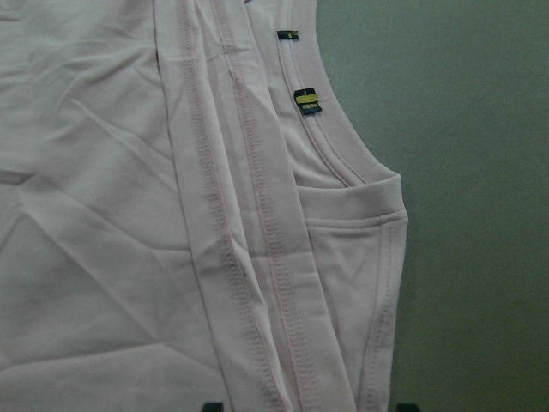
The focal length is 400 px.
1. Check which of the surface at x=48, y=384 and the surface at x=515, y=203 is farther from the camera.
the surface at x=515, y=203
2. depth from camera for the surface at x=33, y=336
16.5 cm
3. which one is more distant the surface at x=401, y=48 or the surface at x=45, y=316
the surface at x=401, y=48
